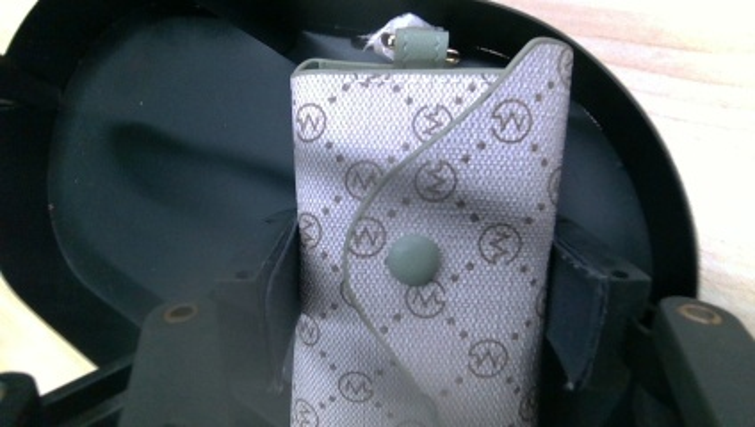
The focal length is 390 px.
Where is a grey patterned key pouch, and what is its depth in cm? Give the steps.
Location: (428, 141)
Edge pixels: (300, 228), (552, 228)
Size in the image = 552 - 300 = 252 px
Actual size ~ 5.0 cm
Depth = focal length * actual size / size in the image = 390 * 5.0 / 252 = 7.7 cm
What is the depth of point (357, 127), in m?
0.073
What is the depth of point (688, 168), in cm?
10.0
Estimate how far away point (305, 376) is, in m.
0.085
